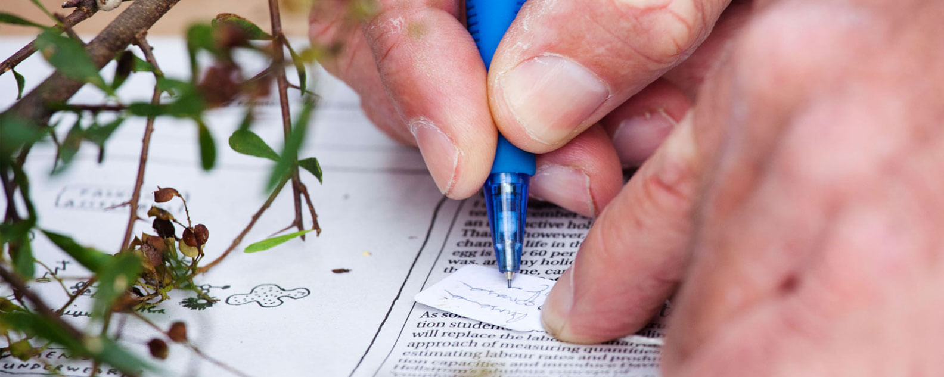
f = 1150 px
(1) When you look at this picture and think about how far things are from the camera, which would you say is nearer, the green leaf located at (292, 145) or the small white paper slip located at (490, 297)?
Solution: The green leaf
